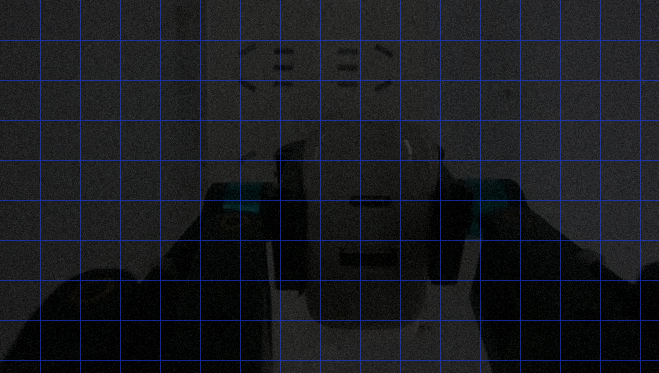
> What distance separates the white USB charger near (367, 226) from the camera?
9 cm
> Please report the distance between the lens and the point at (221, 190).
9 cm
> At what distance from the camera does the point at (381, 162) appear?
9 cm
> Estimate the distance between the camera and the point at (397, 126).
9 cm
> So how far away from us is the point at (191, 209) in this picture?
17 cm
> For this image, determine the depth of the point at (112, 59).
16 cm
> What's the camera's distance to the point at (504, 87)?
16 cm
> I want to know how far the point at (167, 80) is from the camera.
16 cm
